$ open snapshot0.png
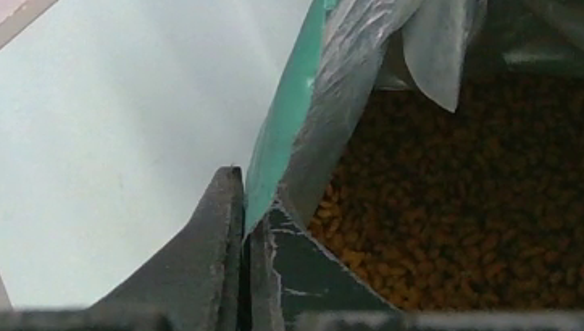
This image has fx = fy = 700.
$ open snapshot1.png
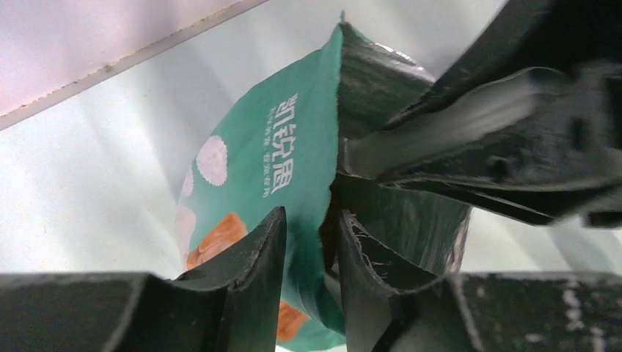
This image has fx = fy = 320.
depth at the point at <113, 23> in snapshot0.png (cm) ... 57.3
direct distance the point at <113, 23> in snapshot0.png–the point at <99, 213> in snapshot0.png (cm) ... 16.2
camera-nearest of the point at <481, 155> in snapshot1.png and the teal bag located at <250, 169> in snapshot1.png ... point at <481, 155> in snapshot1.png
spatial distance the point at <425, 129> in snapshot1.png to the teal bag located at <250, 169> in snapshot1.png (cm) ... 11.3
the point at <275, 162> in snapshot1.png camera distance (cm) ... 18.5
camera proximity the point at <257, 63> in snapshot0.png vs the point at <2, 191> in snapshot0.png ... point at <257, 63> in snapshot0.png
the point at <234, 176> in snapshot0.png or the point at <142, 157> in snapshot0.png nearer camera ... point at <234, 176> in snapshot0.png
